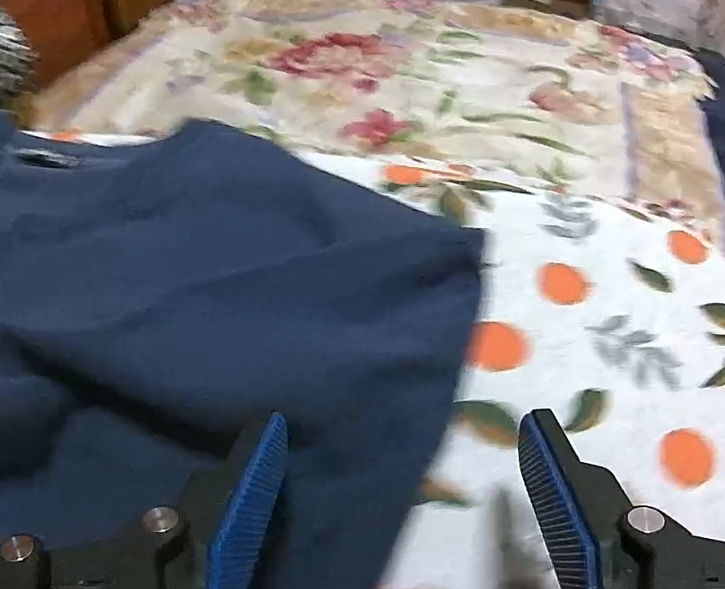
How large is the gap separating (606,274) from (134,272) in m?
0.18

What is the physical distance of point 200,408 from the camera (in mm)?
144

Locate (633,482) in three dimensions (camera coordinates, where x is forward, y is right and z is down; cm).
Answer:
(13.6, 8.1, 5.7)

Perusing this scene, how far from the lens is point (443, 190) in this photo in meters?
0.22

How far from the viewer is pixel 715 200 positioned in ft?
2.23

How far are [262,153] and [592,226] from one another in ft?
0.48

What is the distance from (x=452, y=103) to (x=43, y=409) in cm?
82.5

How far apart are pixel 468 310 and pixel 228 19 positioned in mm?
1240

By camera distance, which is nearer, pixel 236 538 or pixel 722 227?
pixel 236 538

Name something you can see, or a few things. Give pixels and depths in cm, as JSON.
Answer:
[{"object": "orange-print sheet", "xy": [641, 322], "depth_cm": 17.4}]

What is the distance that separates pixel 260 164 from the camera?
219mm

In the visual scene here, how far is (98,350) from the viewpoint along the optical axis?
150 mm

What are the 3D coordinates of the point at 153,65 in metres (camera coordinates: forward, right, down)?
(0.984, -0.457, -0.488)

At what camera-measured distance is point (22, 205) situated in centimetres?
22.8

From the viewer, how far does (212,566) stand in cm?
6.8

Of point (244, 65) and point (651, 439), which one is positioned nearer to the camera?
point (651, 439)

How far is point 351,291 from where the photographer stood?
172mm

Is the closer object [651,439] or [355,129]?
[651,439]
